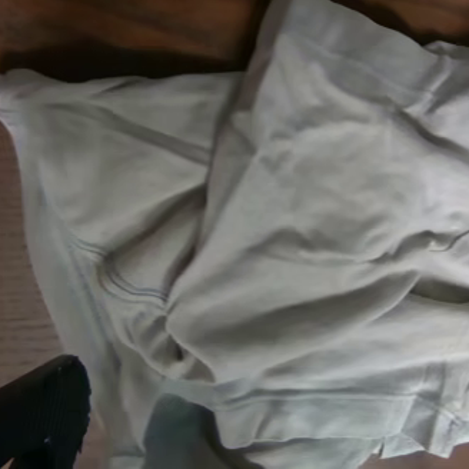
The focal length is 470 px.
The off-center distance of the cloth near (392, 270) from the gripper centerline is 1.7 inches right.
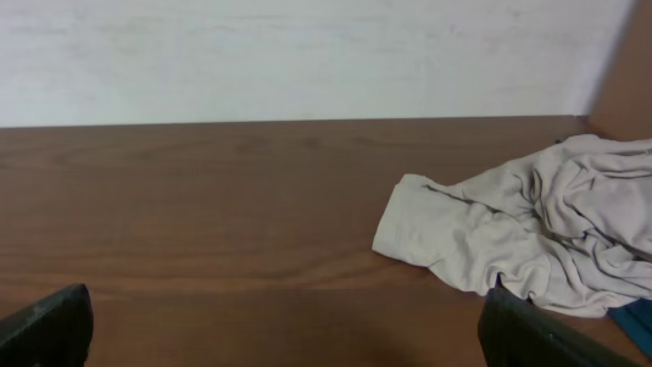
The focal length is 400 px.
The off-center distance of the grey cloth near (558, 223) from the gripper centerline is 9.2 inches right.
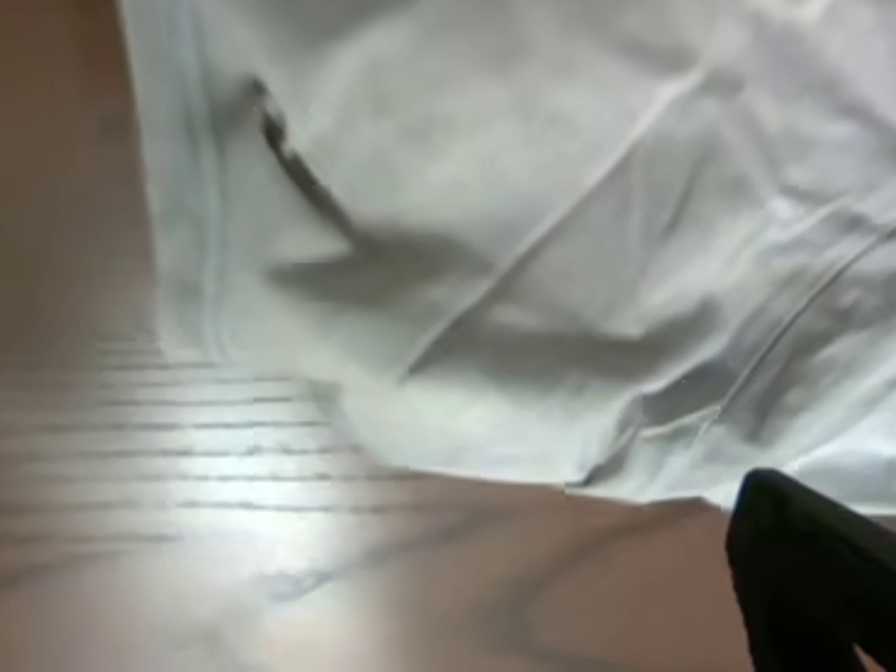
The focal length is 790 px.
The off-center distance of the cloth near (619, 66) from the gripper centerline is 2.9 inches right.
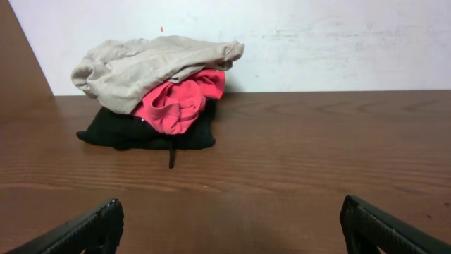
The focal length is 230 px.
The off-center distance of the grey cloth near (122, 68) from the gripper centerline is 6.4 inches left.
